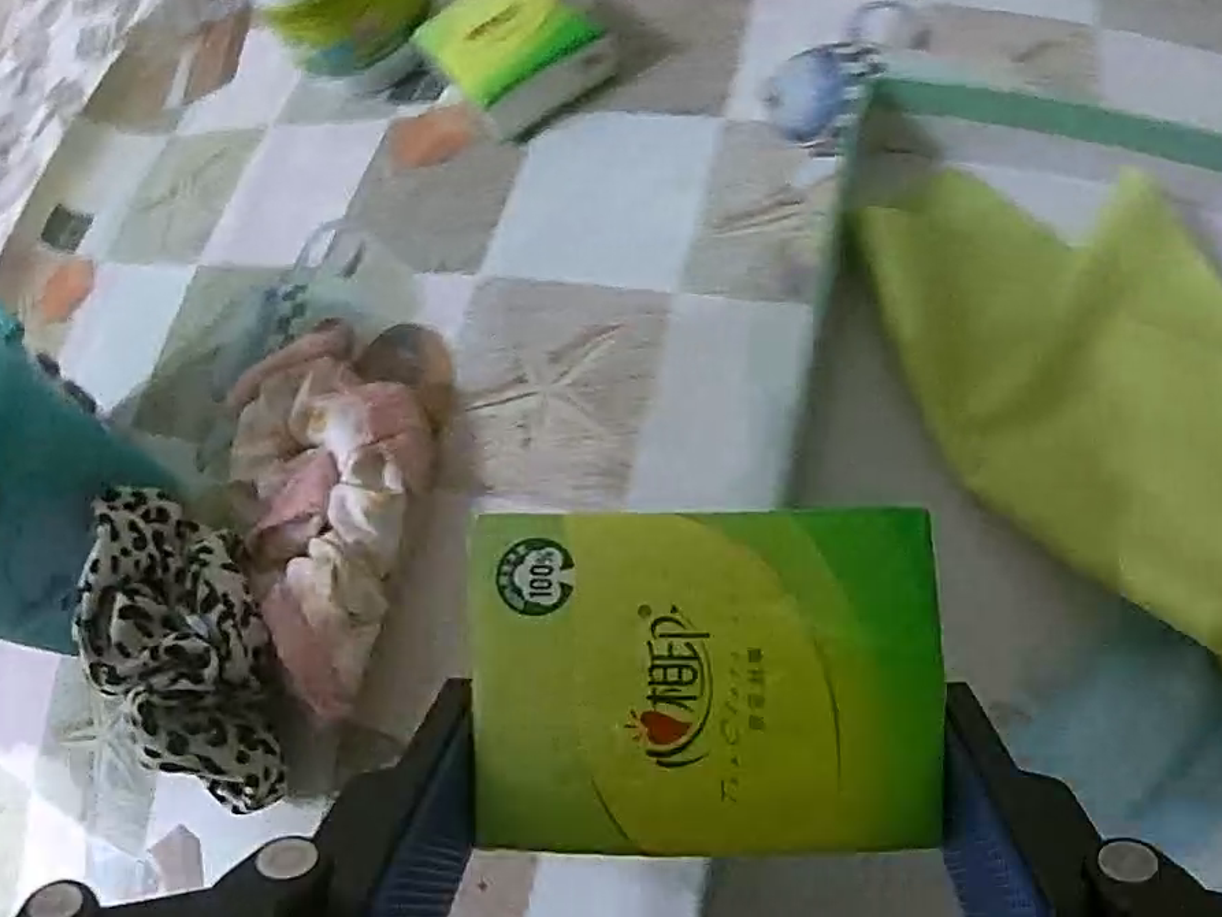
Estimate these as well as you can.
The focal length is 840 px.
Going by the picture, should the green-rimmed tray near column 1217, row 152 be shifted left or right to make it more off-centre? right
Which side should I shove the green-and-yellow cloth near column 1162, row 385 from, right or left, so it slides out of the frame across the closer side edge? left
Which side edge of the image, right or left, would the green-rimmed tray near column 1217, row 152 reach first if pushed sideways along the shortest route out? right
